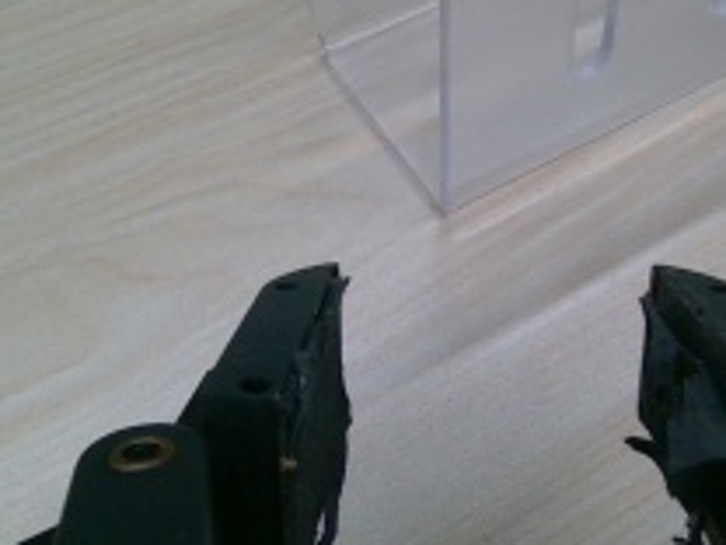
### What's the depth of the point at <214, 197> in this frame? Report lengths in cm.
19.1 cm

### What depth does the camera see the point at <221, 427> at? Report lengths in cm.
7.6 cm

### Camera-to-point at <549, 494> range? Report lengths in cm.
14.4 cm

### How far away does the point at <197, 99> sit from the point where this was shot? Report lengths in cm.
21.0 cm

### What's the 3D distance the point at <549, 494> to the point at <214, 197>? Report lengths in cm.
10.6 cm

### I want to know how far the point at <630, 1> is from the camera. Report lengths in cm.
15.0 cm

### depth from camera for the point at <720, 176>
Report lengths in cm.
18.1 cm

### What distance separates the point at <371, 117> from the camera? Report lengths in cm.
20.0 cm

